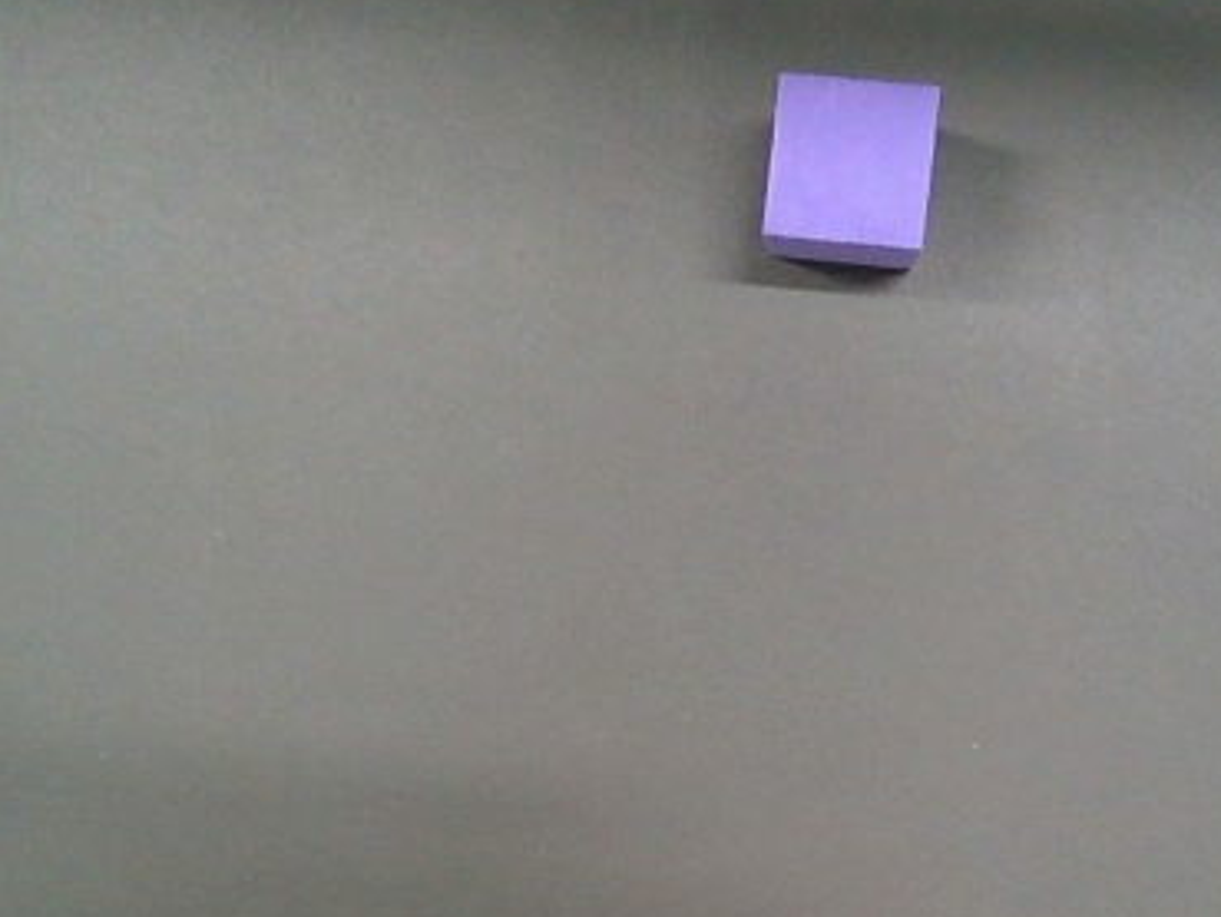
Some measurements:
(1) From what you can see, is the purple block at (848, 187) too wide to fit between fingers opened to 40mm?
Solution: Yep
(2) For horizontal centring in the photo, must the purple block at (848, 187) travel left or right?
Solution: left
